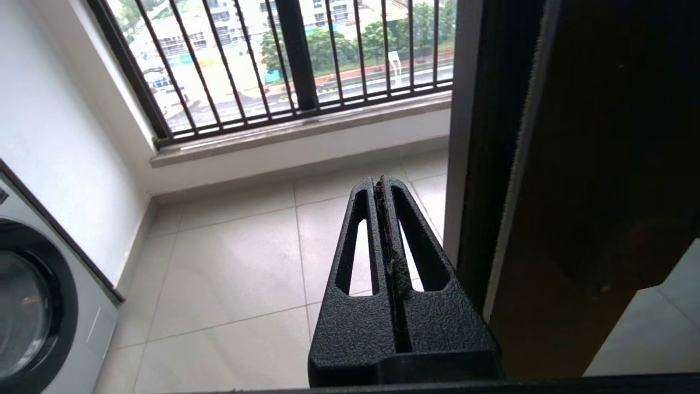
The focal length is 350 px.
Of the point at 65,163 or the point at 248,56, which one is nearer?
the point at 65,163

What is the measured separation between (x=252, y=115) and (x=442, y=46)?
48.53 inches

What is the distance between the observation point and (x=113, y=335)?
139.1 cm

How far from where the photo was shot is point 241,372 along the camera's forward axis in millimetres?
1240

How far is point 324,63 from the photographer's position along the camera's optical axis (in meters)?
2.07

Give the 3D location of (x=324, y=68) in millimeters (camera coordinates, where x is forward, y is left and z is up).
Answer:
(2089, 143, 761)

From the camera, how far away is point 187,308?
1.47 metres

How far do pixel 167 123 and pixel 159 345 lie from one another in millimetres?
1191

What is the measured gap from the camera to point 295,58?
6.577 ft

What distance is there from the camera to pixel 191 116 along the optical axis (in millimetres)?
2004

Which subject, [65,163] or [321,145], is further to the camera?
[321,145]

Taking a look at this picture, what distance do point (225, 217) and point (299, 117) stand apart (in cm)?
75.8

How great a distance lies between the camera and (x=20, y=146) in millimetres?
1159

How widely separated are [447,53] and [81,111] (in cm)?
197.1

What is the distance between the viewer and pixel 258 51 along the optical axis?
6.360ft

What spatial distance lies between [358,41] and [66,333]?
186.8 centimetres

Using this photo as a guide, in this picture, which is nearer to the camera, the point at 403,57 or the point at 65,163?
the point at 65,163

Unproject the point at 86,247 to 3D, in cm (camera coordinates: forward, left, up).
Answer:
(136.1, 101.3, -19.6)

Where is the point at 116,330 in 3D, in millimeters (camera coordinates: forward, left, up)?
(1410, 932, -540)

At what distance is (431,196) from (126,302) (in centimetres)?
154.7

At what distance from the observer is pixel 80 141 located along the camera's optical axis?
58.46 inches
